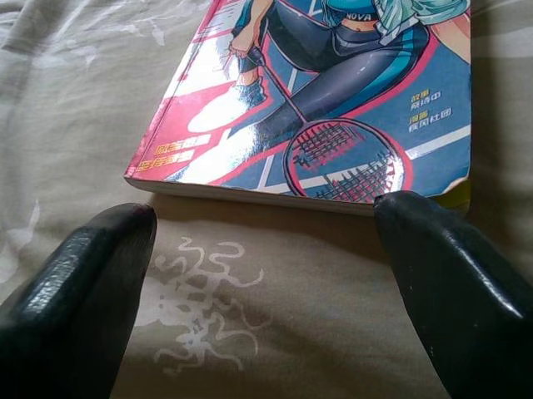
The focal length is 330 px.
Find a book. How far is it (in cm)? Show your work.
Pixel: (326, 104)
Endpoints: (159, 106), (470, 106)
Size in pixels = 470 - 159 = 311 px
True size ≈ 14.2 cm
Depth = focal length · true size / size in pixels = 330 · 14.2 / 311 = 15.1 cm
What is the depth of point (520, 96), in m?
0.126
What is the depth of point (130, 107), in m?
0.204
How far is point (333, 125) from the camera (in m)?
0.137
